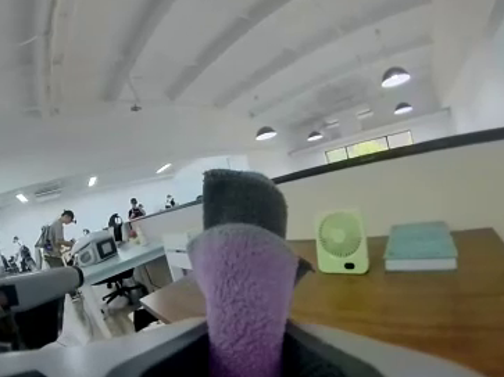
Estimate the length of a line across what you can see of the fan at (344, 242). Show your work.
Real size ~ 12.6 cm
Endpoints: (317, 245), (366, 240)
Apparent size = sqrt((366 - 317)**2 + (245 - 240)**2) = 49 px
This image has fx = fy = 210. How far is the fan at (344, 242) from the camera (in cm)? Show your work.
Distance = focal length * real size / apparent size = 210 * 12.6 / 49 = 54.0 cm
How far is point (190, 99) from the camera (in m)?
4.423
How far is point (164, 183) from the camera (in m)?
5.595
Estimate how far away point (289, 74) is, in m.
4.139
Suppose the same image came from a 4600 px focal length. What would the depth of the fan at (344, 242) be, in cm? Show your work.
Distance = focal length * real size / apparent size = 4600 * 12.6 / 49 = 1182.9 cm
